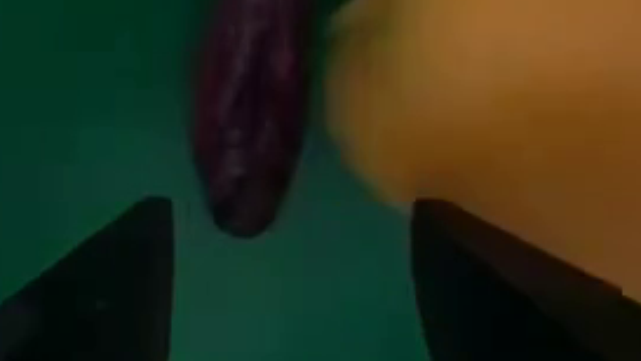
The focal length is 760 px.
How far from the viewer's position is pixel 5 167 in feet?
0.501

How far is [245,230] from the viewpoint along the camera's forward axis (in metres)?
0.141

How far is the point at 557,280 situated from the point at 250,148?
0.061 metres

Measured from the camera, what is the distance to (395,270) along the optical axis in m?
0.175

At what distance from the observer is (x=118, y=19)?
0.471 feet

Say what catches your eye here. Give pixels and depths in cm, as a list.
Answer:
- orange fruit [613, 99]: 10.8 cm

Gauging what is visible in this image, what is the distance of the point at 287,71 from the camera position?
127 mm

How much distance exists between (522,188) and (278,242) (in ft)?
0.218

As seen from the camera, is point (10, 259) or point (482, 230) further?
point (10, 259)

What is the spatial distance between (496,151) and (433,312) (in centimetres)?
2.6

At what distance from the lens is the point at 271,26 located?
12.4 cm

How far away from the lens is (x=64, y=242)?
162 mm

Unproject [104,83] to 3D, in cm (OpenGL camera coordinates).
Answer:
(-4.4, 2.0, -14.9)

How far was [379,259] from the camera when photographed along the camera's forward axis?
6.82 inches

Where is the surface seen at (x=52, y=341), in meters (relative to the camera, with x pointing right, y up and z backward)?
(-0.023, -0.014, -0.064)

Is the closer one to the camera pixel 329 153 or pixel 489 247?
pixel 489 247

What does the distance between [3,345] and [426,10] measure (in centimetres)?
7.2

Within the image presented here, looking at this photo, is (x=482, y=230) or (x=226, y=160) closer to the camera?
(x=482, y=230)
